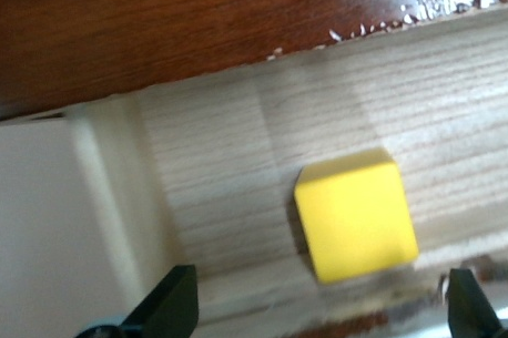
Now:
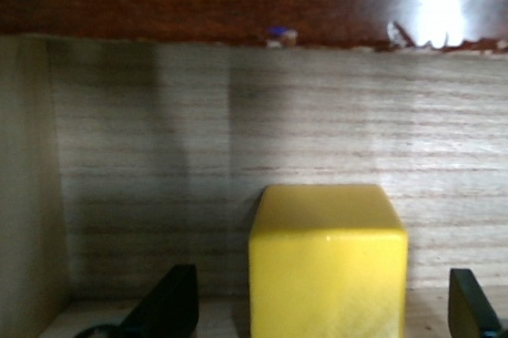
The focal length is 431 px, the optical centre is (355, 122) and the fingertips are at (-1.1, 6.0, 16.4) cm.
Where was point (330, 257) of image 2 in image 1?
[348, 190]
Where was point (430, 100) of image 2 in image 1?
[402, 76]
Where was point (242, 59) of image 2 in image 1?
[264, 83]
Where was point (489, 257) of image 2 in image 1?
[482, 182]
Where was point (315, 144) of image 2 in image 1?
[329, 128]
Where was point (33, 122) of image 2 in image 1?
[143, 157]
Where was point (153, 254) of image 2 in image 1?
[239, 233]
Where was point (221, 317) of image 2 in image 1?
[294, 263]
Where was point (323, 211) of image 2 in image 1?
[341, 166]
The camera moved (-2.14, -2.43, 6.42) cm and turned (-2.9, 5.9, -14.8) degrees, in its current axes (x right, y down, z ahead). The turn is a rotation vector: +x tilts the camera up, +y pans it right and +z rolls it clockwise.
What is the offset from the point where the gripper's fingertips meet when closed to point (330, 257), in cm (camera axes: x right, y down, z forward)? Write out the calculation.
Match in image 1: (348, 190)
Lens distortion: small
Without the rotation = (348, 190) rotated by (2.9, -5.9, 14.8) degrees = (290, 159)
Parallax in y = 159 − 257 = -98 px
Pixels from centre = 159 − 122 = 37 px
Depth = (focal length × move down − pixels from centre × move ahead) ÷ parallax = (431 × (-2.43) − 37 × 6.42) ÷ (-98) = (-1047.33 − 237.54) ÷ (-98) = -1284.87 ÷ (-98) = 13.1 cm
Right of the camera = (x − centre x) × depth ÷ focal length = (330 − 355) × 13.1 ÷ 431 = -0.8 cm
Down from the camera = (y − centre y) × depth ÷ focal length = (257 − 122) × 13.1 ÷ 431 = 4.1 cm
From the fingertips = (right, down, depth) − fingertips = (-0.8, 4.1, 13.1) − (-1.1, 6.0, 16.4) = (0.3, -1.9, -3.3) cm
Between the fingers? no
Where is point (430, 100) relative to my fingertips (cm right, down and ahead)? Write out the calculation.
Match in image 1: (402, 76)
Lens distortion: small
Without the rotation = (402, 76) rotated by (2.9, -5.9, 14.8) degrees = (371, 62)
Parallax in x = 371 − 430 = -59 px
Pixels from centre = 371 − 355 = 16 px
Depth = (focal length × move right − pixels from centre × move ahead) ÷ parallax = (431 × (-2.14) − 16 × 6.42) ÷ (-59) = (-922.34 − 102.72) ÷ (-59) = -1025.06 ÷ (-59) = 17.4 cm
Right of the camera = (x − centre x) × depth ÷ focal length = (430 − 355) × 17.4 ÷ 431 = 3.0 cm
Down from the camera = (y − centre y) × depth ÷ focal length = (100 − 122) × 17.4 ÷ 431 = -0.9 cm
From the fingertips = (right, down, depth) − fingertips = (3.0, -0.9, 17.4) − (-1.1, 6.0, 16.4) = (4.1, -6.9, 1.0) cm
Between the fingers? no
